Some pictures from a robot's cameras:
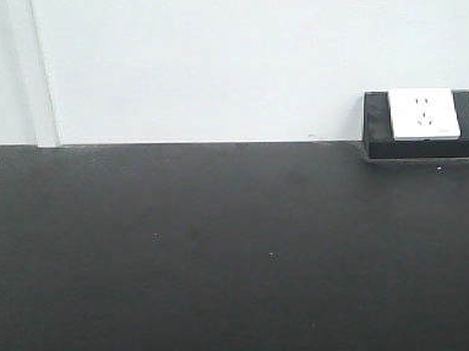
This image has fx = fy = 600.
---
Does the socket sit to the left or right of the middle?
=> Right.
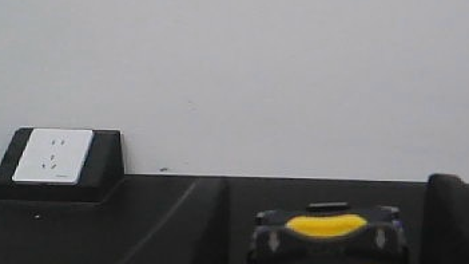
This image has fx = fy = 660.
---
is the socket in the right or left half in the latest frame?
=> Left.
